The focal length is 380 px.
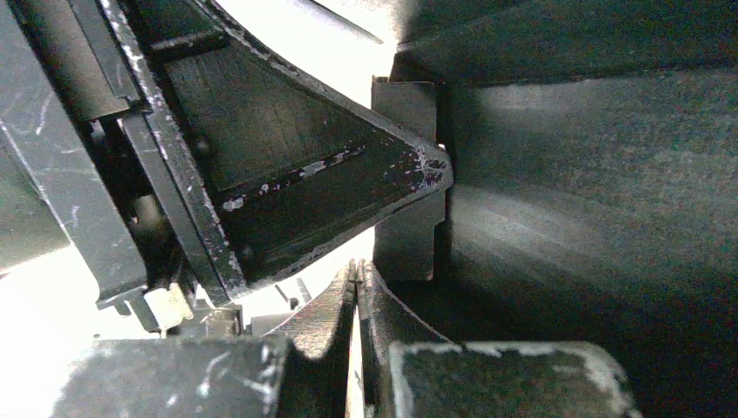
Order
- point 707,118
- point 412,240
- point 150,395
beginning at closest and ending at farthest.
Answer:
point 150,395, point 707,118, point 412,240

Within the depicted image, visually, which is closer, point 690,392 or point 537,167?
point 690,392

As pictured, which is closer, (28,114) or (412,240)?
(28,114)

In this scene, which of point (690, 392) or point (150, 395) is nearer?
point (150, 395)

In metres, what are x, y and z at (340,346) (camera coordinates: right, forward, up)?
(-0.005, 0.066, -0.024)

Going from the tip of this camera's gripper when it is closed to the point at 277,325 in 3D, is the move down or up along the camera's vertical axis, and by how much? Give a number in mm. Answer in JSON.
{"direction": "down", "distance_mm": 92}

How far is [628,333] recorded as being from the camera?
79 millimetres

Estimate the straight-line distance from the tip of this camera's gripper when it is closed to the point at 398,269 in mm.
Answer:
16

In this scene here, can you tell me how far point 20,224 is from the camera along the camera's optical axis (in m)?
0.085

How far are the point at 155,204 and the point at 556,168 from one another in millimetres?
98

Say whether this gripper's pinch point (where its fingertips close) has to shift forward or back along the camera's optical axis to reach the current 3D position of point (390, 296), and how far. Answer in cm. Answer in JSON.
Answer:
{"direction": "back", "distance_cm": 4.8}

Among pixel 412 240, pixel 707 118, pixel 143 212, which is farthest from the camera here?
pixel 412 240

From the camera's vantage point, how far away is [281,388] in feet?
0.102

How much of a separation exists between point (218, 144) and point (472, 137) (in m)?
0.081

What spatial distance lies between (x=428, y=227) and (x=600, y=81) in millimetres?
78

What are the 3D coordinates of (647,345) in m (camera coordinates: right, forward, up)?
(0.057, 0.076, -0.027)

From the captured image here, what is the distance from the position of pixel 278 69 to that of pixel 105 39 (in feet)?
0.118

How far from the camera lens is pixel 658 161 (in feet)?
0.237

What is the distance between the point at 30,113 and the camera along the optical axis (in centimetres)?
7.0

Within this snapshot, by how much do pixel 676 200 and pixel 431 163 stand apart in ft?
0.225

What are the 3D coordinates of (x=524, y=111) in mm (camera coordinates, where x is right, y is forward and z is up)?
(44, 105, 28)

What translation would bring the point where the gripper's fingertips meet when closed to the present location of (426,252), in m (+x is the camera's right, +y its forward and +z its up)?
(0.027, 0.002, 0.004)

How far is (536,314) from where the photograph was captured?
0.104m

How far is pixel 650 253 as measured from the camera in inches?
2.92

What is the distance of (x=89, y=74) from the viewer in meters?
0.075

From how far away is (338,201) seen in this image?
0.114 m

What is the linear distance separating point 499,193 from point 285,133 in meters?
0.067
